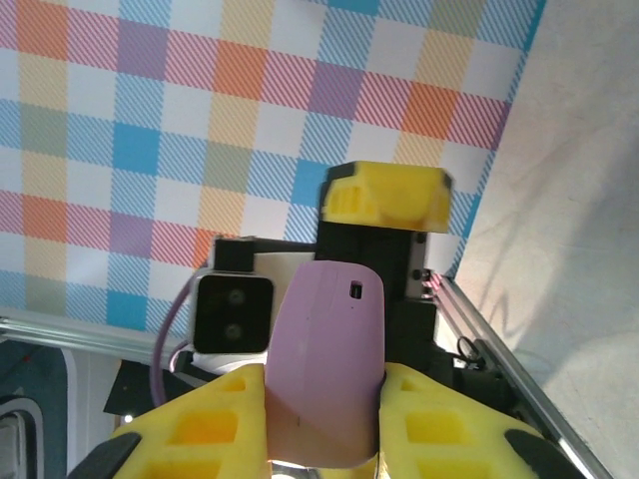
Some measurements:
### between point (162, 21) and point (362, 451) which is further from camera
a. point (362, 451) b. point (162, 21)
b

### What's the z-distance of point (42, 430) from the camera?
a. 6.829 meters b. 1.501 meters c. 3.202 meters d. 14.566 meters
c

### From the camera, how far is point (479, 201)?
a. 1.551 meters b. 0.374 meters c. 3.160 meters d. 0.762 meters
d

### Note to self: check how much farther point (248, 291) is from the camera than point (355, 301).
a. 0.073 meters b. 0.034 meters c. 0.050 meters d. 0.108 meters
d

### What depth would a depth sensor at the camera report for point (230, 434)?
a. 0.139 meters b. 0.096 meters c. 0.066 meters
c

